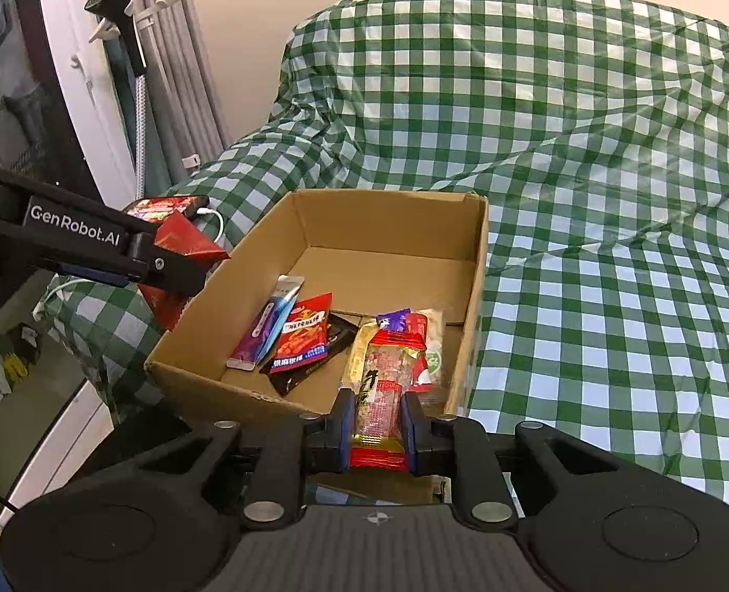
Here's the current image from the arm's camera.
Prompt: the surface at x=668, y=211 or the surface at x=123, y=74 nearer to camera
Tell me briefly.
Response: The surface at x=668, y=211 is closer to the camera.

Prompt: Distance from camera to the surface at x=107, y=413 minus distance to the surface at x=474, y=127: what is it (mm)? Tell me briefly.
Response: Roughly 320 mm farther from the camera.

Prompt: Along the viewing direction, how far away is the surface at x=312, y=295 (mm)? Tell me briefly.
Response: I'd say 514 mm.

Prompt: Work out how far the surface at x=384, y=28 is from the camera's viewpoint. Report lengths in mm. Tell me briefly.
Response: 645 mm or so.

